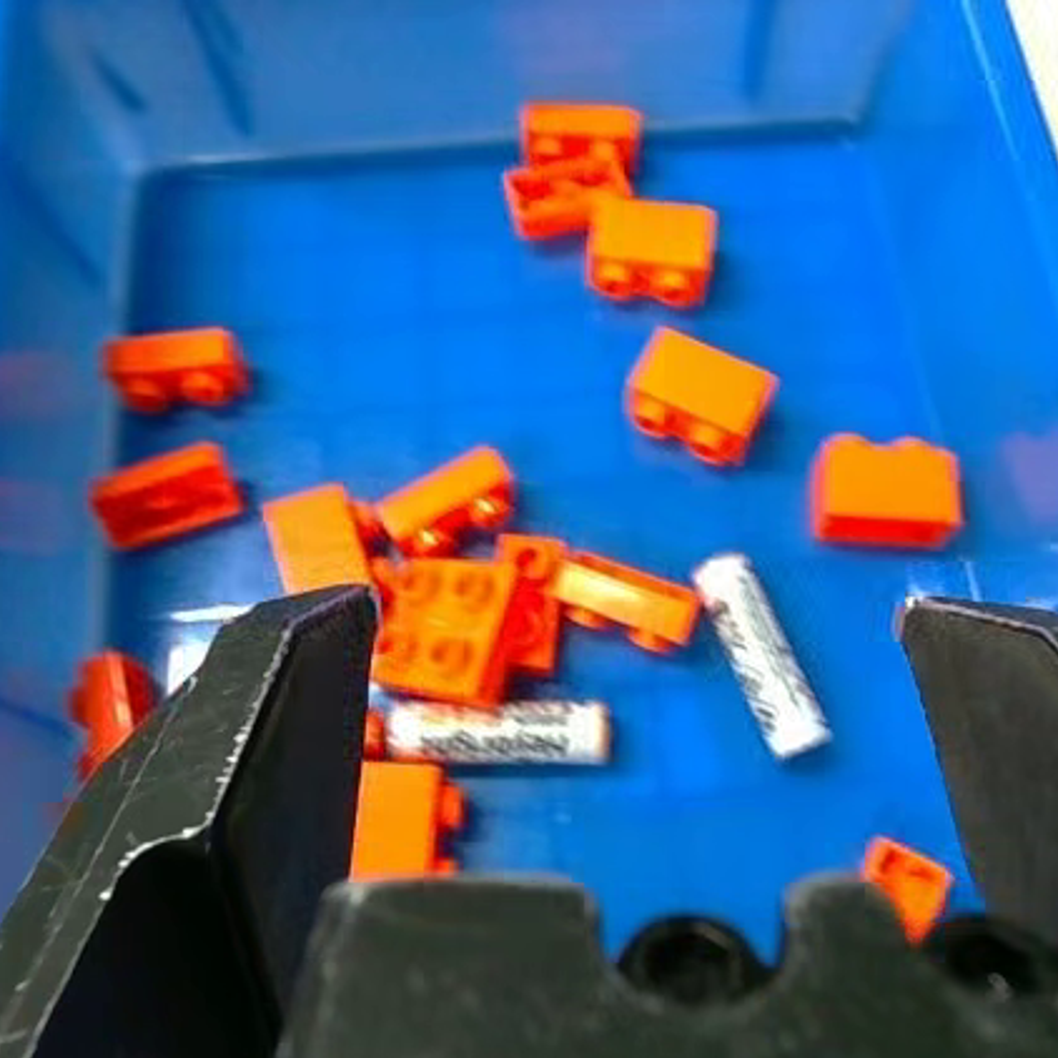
Should a person facing the camera turn left to look at the battery located at x=775, y=688?
=> Yes.
Trimming the image from the top edge downward, which of the orange block located at x=893, y=495 or the battery located at x=775, y=688 stays visible longer?
=> The battery.
Which vertical rule-of-thirds line is the orange block located at x=893, y=495 farther from: left or right?
=> Left.
